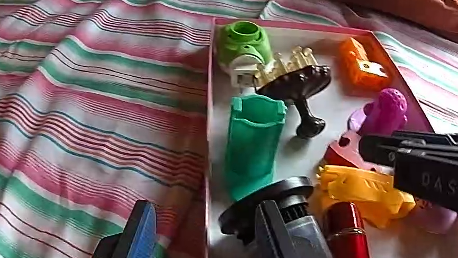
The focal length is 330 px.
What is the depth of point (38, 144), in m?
0.244
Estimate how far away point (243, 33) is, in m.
0.306
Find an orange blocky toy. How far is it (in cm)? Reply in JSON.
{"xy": [369, 75], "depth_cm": 28.9}
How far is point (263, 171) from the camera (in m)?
0.218
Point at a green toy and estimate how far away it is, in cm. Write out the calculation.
Pixel: (257, 118)
Edge pixels: (226, 145), (276, 150)
Apparent size = √((276 − 226)² + (150 − 145)²) = 50 px
True size ≈ 3.2 cm
Distance = focal length × true size ÷ apparent size = 330 × 3.2 ÷ 50 = 21.1 cm
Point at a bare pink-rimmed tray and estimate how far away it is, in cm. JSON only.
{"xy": [407, 255], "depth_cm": 17.9}
